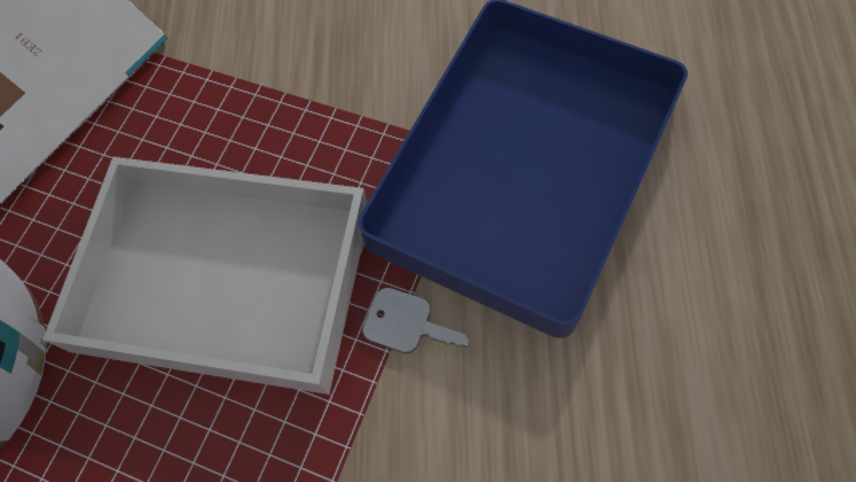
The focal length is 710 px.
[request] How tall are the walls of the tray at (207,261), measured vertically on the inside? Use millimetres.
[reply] 20
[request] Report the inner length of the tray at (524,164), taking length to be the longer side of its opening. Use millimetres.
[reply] 151
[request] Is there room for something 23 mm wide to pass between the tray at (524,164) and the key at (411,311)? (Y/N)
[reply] N
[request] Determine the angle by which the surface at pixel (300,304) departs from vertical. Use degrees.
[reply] 90
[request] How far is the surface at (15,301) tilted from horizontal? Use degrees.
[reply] 83
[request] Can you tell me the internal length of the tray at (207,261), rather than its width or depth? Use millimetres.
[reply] 123
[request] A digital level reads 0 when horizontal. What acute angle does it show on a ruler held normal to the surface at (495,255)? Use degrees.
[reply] 90
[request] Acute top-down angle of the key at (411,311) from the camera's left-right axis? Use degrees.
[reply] 20
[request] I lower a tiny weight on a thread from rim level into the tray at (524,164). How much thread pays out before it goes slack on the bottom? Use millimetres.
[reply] 21
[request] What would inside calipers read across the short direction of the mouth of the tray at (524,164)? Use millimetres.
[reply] 110
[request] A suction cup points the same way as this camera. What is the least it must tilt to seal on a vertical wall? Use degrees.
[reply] 67
